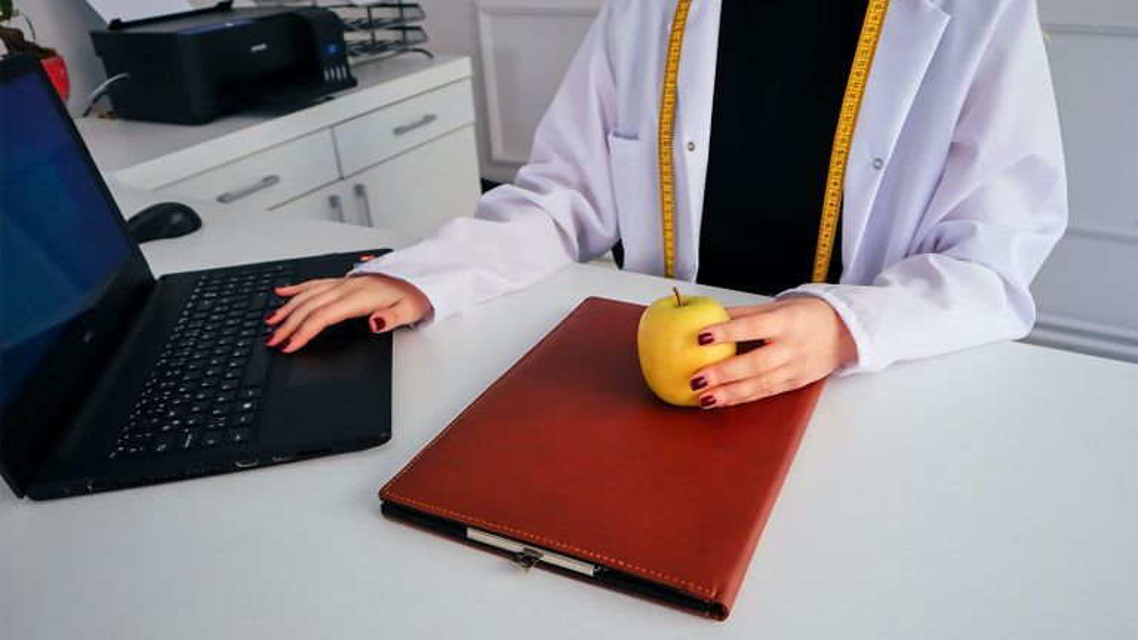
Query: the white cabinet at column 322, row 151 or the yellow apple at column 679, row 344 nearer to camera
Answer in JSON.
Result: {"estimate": "yellow apple"}
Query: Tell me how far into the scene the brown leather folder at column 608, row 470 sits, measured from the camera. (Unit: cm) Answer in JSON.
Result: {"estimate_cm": 71.6}
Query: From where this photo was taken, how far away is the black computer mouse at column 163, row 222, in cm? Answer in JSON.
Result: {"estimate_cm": 119.0}
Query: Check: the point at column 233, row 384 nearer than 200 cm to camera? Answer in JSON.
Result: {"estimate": true}
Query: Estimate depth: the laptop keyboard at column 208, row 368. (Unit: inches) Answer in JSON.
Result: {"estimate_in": 33.9}
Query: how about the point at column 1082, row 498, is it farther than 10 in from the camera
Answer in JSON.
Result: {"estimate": true}
